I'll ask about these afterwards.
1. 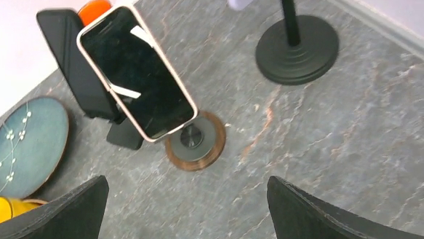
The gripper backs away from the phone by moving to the right.
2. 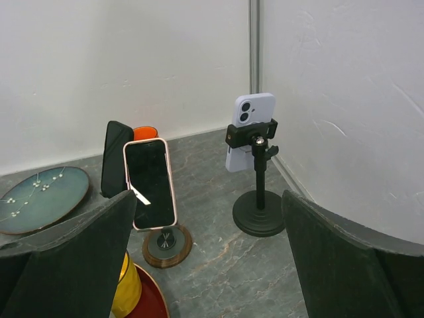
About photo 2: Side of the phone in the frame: left.
